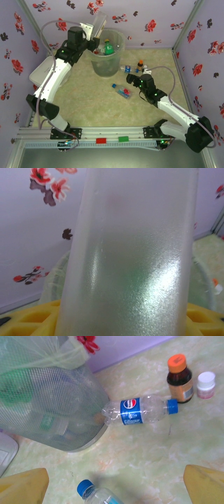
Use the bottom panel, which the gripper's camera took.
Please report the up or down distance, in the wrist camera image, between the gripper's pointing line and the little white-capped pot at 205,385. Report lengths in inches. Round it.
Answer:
Up 1 inch.
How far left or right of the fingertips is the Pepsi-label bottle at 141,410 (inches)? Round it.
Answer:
Right 2 inches.
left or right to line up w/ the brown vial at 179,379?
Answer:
Right.
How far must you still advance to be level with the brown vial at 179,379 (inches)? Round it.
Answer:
Around 7 inches.
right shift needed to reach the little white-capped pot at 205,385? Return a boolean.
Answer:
True
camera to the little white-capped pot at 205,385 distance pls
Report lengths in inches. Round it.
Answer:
Around 10 inches.
